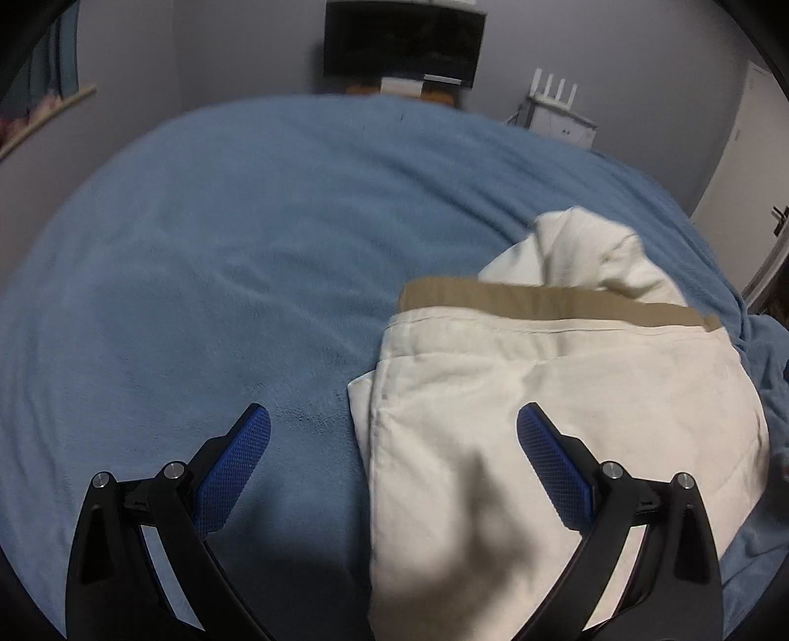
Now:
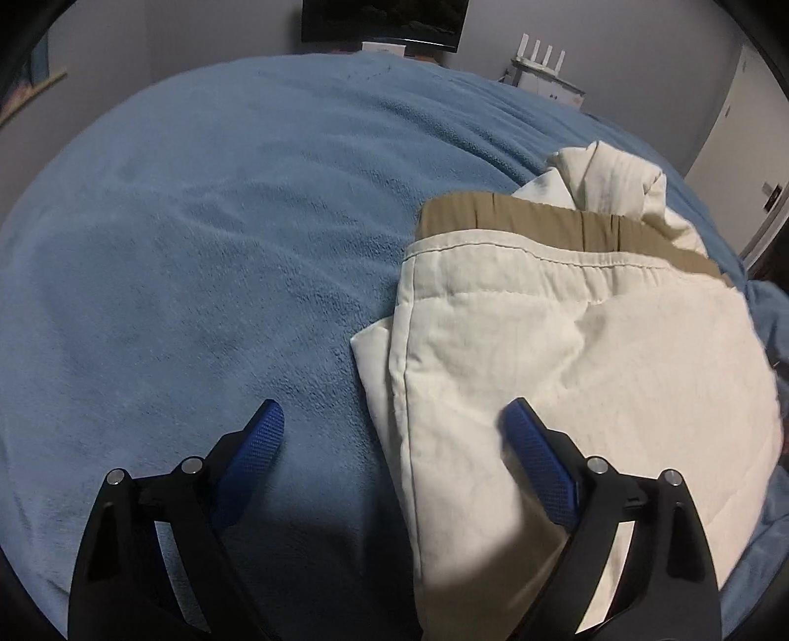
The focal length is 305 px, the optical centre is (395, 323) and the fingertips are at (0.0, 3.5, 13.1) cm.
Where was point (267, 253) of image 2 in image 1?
[288, 313]
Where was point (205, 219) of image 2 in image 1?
[238, 280]
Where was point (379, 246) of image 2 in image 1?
[376, 309]
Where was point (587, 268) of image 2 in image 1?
[536, 334]
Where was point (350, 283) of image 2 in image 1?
[351, 339]
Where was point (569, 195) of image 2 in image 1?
[537, 264]
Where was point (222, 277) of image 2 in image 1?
[253, 330]
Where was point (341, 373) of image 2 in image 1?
[340, 409]
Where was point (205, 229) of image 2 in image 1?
[239, 289]
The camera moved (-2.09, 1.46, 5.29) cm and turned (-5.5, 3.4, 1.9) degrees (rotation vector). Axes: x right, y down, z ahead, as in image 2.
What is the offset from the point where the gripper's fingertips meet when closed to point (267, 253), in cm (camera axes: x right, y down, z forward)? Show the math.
Match in image 1: (288, 313)
Lens distortion: too large to triangulate
Depth ≈ 16.5 cm
Right of the camera ≈ -7.6 cm
Down from the camera ≈ -4.1 cm
From the fingertips = (right, down, depth) − fingertips = (-7.6, -4.1, 16.5) − (0.0, 3.5, 13.1) = (-7.6, -7.6, 3.4) cm
Is that point where the fingertips would close? no
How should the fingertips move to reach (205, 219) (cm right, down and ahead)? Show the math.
Match in image 1: (238, 280)
Lens distortion: too large to triangulate
Depth ≈ 16.9 cm
Right of the camera ≈ -13.0 cm
Down from the camera ≈ -7.1 cm
From the fingertips = (right, down, depth) − fingertips = (-13.0, -7.1, 16.9) − (0.0, 3.5, 13.1) = (-13.0, -10.6, 3.8) cm
Is that point where the fingertips would close? no
